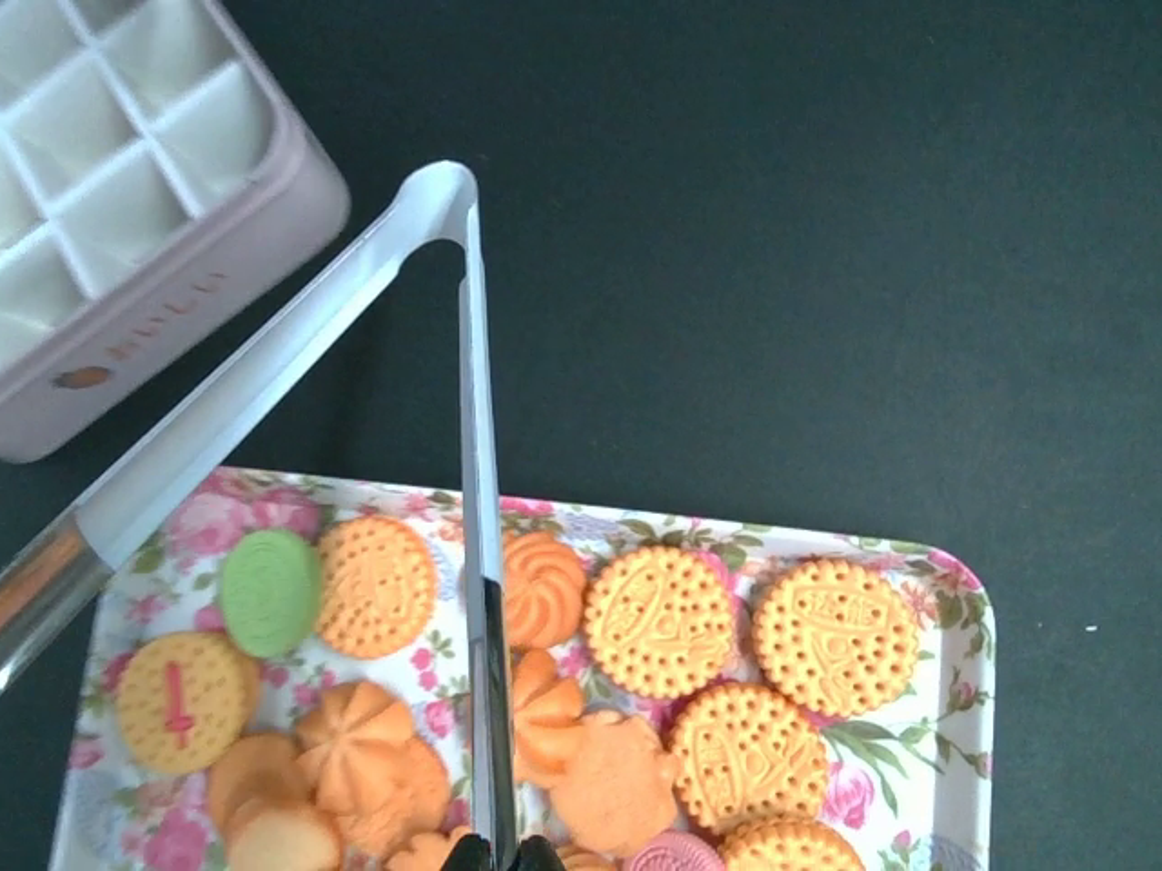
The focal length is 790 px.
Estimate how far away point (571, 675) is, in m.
0.269
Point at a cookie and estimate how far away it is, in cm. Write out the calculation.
Location: (663, 619)
Edges: (617, 560), (700, 683)
Size in pixels = sqrt((700 - 617)^2 + (683 - 560)^2) = 148 px
Actual size ≈ 4.7 cm
Distance from the camera = focal length * actual size / size in pixels = 790 * 4.7 / 148 = 25.1 cm
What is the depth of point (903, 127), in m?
0.281
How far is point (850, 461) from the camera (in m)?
0.267
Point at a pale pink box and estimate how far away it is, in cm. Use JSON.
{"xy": [193, 300], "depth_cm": 29.6}
